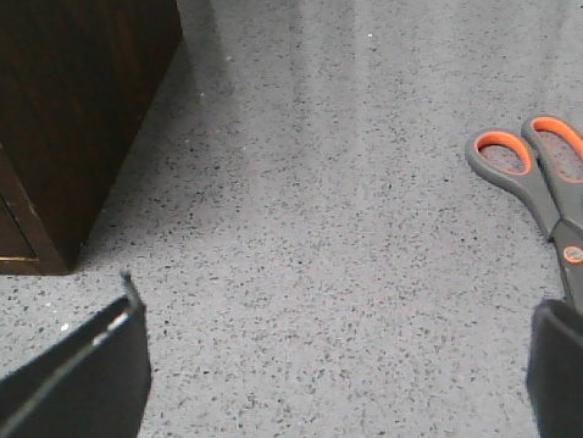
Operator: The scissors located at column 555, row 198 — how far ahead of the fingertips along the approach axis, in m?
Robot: roughly 0.226 meters
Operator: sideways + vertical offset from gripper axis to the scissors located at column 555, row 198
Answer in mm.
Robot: 126 millimeters right / 65 millimeters down
